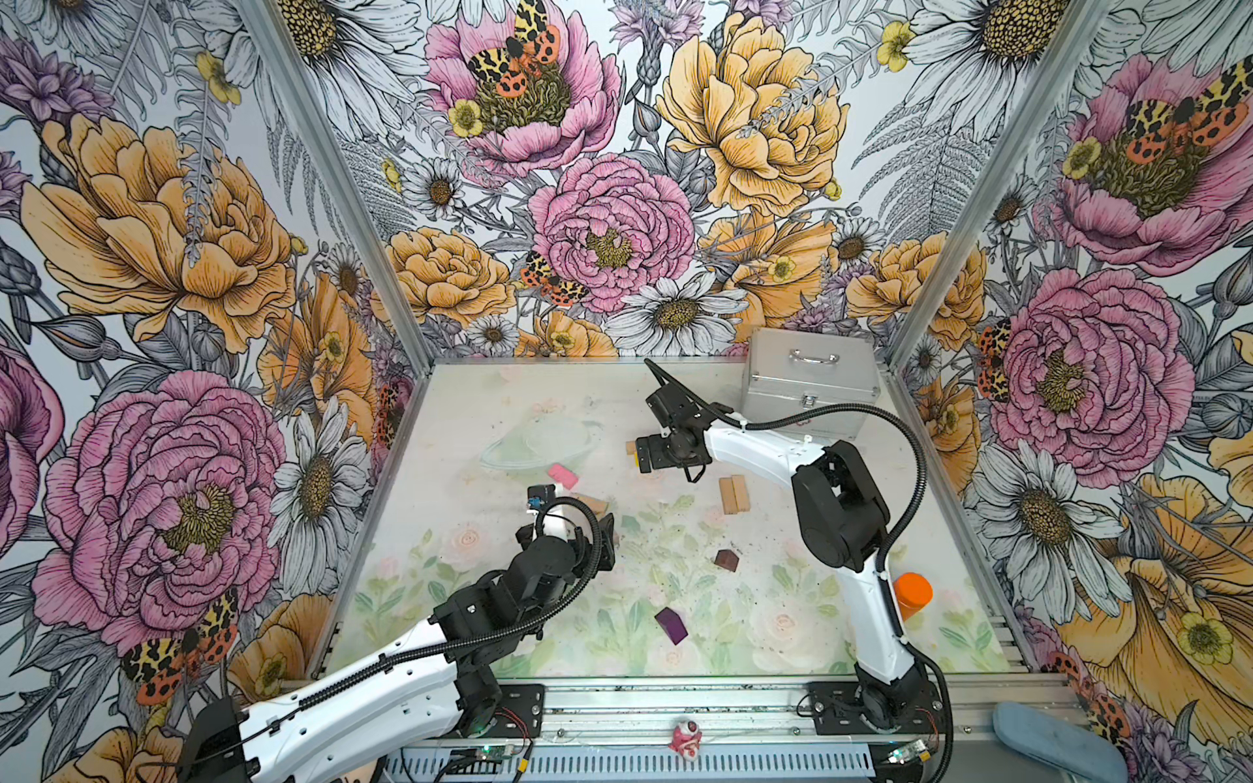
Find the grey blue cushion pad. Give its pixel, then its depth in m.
(1043, 736), 0.710 m
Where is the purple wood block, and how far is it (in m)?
(671, 622), 0.830 m
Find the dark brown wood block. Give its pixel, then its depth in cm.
(726, 558), 89.8 cm
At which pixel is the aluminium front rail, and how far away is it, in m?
(826, 723), 0.741 m
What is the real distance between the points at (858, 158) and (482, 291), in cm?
80.9
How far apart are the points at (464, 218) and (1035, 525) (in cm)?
119.0
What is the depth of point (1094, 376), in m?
0.738
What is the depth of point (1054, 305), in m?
0.805
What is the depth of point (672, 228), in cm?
100.7
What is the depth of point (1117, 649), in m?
0.704
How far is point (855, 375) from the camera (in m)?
1.001
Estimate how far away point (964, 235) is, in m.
0.991
